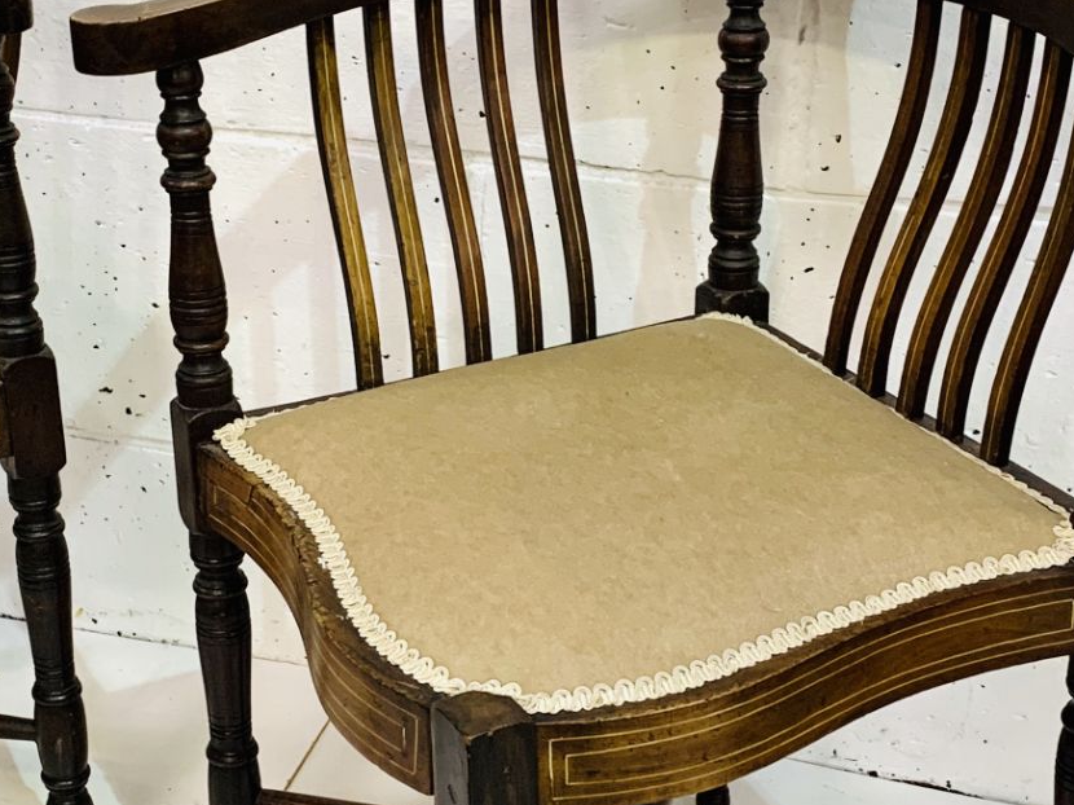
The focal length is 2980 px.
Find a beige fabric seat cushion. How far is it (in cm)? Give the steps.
Location: (633, 510)
Opposite edges: (230, 457), (1057, 510)
Apparent span = √((1057 − 230)² + (510 − 457)²) = 829 px
Physical span ≈ 45.2 cm
Distance = focal length × physical span ÷ apparent span = 2980 × 45.2 ÷ 829 = 162.5 cm
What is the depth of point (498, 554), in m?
1.588
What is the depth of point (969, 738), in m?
2.145
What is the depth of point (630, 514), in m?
1.621
